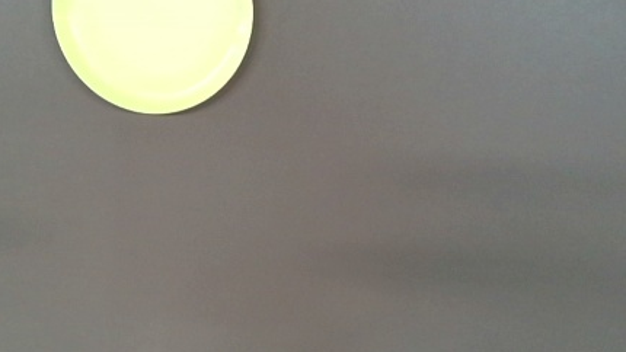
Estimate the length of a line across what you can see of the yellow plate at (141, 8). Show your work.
True span ~ 18.4 cm
Endpoints: (53, 8), (252, 8)
Span in pixels = 252 - 53 = 199 px
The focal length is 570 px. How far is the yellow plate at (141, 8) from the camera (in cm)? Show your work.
Depth = focal length * true span / span in pixels = 570 * 18.4 / 199 = 52.7 cm
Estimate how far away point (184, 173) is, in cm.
58.1
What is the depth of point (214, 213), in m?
0.594
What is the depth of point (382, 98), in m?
0.551
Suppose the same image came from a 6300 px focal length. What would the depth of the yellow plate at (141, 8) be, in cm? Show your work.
Depth = focal length * true span / span in pixels = 6300 * 18.4 / 199 = 582.5 cm
